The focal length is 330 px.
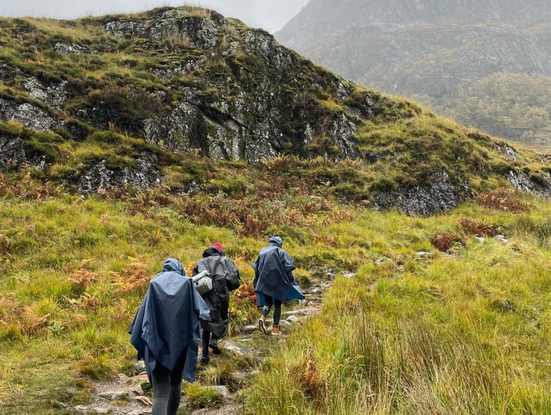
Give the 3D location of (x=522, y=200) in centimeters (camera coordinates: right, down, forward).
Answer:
(1256, -34, 1672)

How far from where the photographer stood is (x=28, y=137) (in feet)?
39.8

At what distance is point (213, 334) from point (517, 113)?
2446 inches

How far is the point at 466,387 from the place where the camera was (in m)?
3.14

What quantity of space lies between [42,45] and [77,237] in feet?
44.3

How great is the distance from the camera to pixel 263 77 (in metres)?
19.3

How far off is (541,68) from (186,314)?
104213 mm

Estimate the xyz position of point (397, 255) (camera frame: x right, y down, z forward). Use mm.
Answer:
(3937, 1538, 10609)

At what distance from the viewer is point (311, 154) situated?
1797cm

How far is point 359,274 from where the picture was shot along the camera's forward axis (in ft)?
29.0

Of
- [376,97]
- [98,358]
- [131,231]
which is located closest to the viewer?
[98,358]

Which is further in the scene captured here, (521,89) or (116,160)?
(521,89)

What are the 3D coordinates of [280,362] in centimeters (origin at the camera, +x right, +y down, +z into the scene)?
(6, 197, 417)

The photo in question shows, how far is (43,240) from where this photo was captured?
8398mm

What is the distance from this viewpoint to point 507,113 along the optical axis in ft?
169

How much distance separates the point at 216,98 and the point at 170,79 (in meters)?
2.62

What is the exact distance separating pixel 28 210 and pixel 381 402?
10448mm

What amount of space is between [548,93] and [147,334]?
7651cm

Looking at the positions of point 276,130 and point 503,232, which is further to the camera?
point 276,130

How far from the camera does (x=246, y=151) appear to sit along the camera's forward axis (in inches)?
663

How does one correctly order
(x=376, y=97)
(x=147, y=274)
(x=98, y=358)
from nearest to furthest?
1. (x=98, y=358)
2. (x=147, y=274)
3. (x=376, y=97)

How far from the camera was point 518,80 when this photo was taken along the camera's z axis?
2515 inches

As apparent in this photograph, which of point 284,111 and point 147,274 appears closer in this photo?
point 147,274
